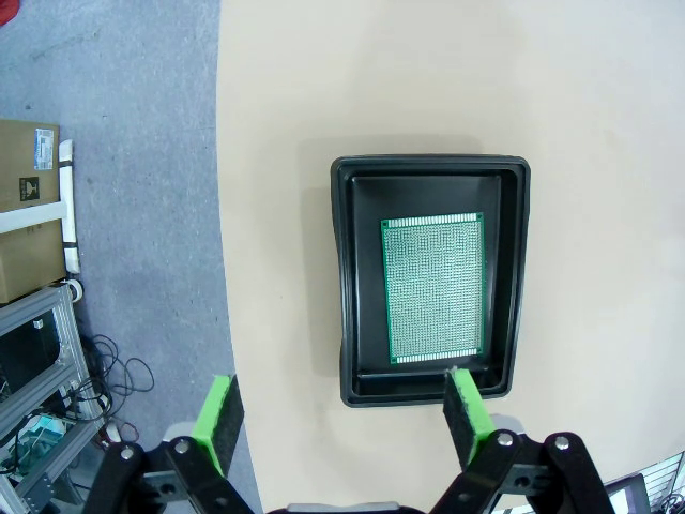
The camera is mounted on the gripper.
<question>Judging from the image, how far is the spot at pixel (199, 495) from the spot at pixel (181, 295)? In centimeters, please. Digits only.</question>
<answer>124.8</answer>
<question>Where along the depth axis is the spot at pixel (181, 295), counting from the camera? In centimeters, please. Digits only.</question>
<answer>121.2</answer>
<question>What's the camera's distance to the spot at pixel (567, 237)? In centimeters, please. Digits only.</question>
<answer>28.7</answer>
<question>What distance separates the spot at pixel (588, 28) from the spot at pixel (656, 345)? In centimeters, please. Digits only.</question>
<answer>32.7</answer>
